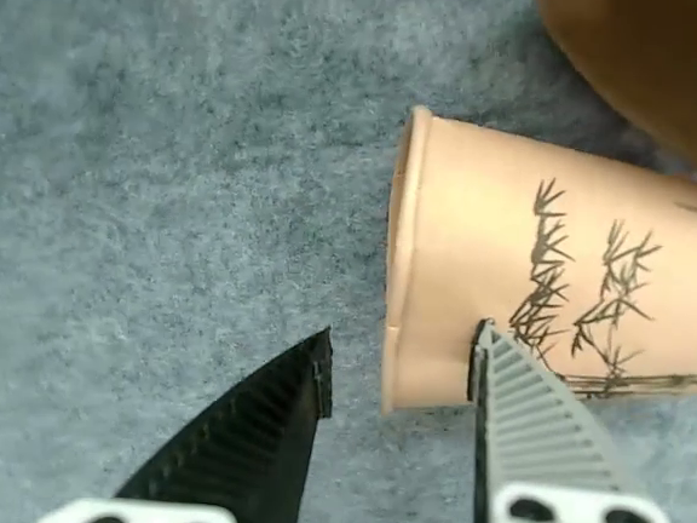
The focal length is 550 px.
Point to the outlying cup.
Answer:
(542, 277)

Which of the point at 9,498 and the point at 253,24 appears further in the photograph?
the point at 9,498

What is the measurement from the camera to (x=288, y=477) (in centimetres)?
10.0

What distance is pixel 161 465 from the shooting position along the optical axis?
3.43 inches

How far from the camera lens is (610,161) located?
0.125 metres

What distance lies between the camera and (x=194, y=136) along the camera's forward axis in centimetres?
13.3

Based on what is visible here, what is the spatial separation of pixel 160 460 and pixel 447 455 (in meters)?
0.108

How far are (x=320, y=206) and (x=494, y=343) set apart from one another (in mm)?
54

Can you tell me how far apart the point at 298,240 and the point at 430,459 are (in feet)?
0.276

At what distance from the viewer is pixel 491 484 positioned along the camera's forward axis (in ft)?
0.261

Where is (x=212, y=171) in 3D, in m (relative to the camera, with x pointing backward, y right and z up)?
(-0.136, -0.034, 0.022)

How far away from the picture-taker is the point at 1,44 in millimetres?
127

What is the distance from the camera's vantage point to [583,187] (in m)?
0.120

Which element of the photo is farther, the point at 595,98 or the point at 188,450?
the point at 595,98

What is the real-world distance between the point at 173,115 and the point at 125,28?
0.068ft

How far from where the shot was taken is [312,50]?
12.4 centimetres

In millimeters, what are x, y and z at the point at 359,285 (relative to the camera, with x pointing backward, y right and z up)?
(-148, 3, -6)

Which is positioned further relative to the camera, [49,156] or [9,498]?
[9,498]
